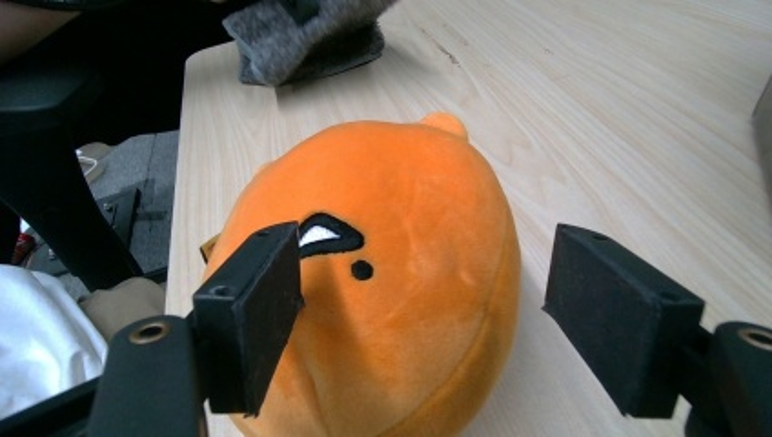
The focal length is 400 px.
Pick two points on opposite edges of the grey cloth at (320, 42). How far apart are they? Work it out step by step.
Actual size ≈ 13.9 cm
Opposite edges: (237, 42), (383, 42)
Size in pixels = 383 − 237 = 146 px
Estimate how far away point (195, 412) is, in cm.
4.8
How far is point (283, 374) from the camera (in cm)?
10.4
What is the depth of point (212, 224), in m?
0.275
